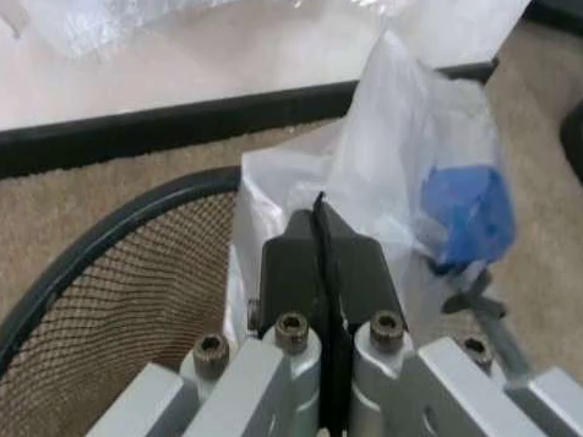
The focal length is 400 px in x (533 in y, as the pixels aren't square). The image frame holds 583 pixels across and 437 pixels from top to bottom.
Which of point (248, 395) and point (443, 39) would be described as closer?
point (248, 395)

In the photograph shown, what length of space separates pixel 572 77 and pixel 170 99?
33.23 inches

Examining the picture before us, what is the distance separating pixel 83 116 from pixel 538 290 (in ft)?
1.987

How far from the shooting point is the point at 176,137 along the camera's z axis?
1.534 ft

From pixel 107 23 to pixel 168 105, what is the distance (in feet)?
0.671

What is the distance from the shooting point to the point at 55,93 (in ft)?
1.226

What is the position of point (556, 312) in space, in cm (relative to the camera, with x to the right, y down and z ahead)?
(36.8, 9.8, 56.0)

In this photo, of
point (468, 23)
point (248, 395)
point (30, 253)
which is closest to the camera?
point (248, 395)

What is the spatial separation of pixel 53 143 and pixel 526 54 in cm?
87.3

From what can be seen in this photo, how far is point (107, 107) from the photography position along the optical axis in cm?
40.8

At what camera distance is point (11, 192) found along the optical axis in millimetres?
403

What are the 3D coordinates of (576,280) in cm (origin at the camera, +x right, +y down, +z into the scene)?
(42.1, 7.0, 59.8)

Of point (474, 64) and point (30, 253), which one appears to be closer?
point (30, 253)

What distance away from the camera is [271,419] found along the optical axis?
75 millimetres

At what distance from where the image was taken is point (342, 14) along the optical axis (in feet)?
1.509

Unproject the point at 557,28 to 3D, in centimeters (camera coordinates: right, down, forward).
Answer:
(59.0, -31.5, 90.1)

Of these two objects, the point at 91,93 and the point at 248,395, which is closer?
the point at 248,395

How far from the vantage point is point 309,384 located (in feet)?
0.282

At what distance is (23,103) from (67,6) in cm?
19.5

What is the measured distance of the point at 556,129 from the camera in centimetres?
75.3

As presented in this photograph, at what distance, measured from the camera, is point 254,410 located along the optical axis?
6.7cm

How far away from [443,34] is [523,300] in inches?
11.74

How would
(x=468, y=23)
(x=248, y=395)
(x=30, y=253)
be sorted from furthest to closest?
(x=468, y=23)
(x=30, y=253)
(x=248, y=395)
